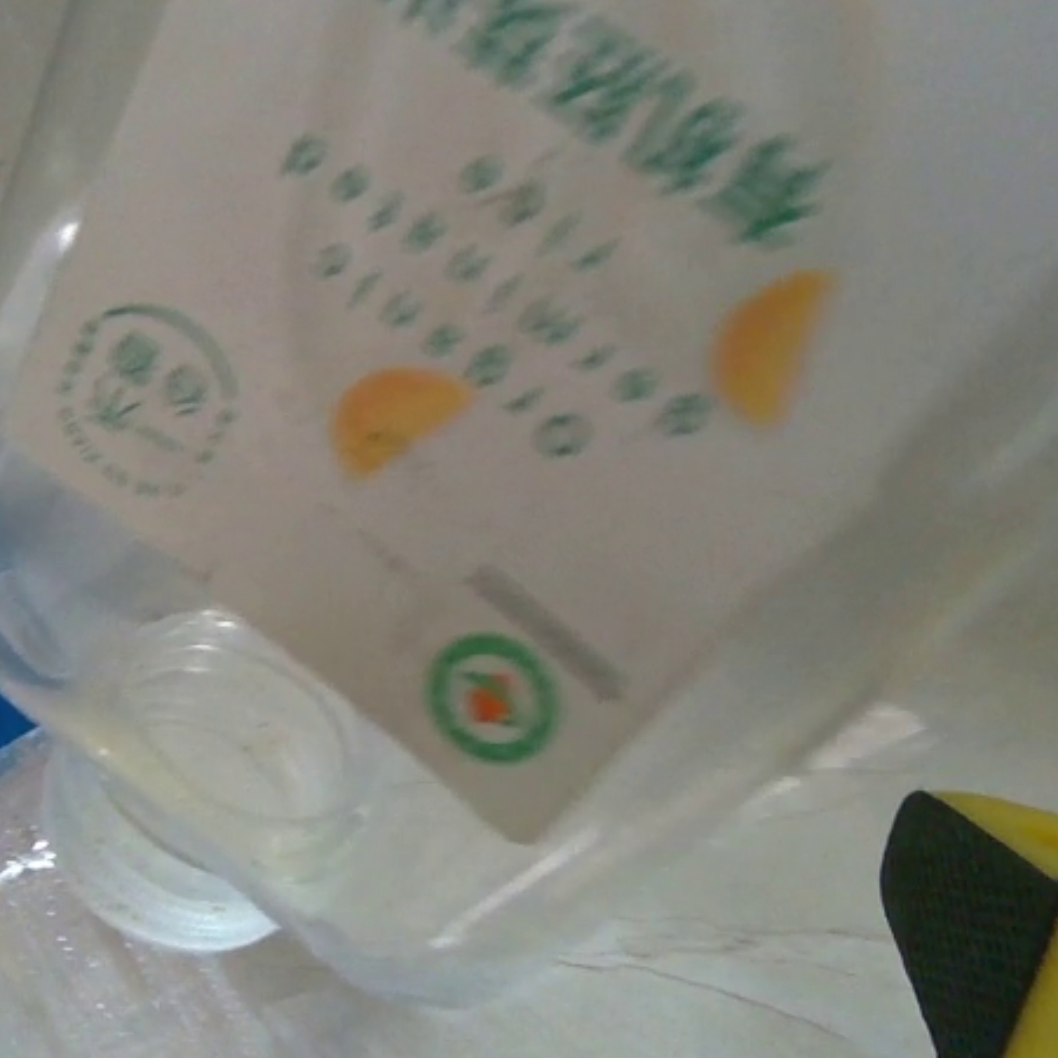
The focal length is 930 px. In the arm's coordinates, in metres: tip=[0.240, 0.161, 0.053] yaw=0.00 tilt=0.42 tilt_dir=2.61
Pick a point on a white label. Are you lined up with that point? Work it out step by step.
White label: pixel (505, 449)
Where the gripper would land: (532, 675)
Error right in the image ≈ 0.010 m (measured in the arm's xy plane; from this camera angle, the point appears left of the landing spot)
Error up in the image ≈ 0.044 m
Image right, in the arm's axes = (cos(yaw), sin(yaw)) = (cos(0.00), sin(0.00)) = (1.000, 0.000)
Image up, in the arm's axes = (-sin(yaw), cos(yaw)) = (0.000, 1.000)
Move = error right × image right + error up × image up = 0.010 × (1.000, 0.000) + 0.044 × (0.000, 1.000) = (0.010, 0.044) m
New position = tip + move = (0.240, 0.161) + (0.010, 0.044) = (0.250, 0.205) m
Length of the move = √(0.010² + 0.044²) = 0.045 m
Lined up (within 0.02 m)? 0.045 ≥ 0.02, so no
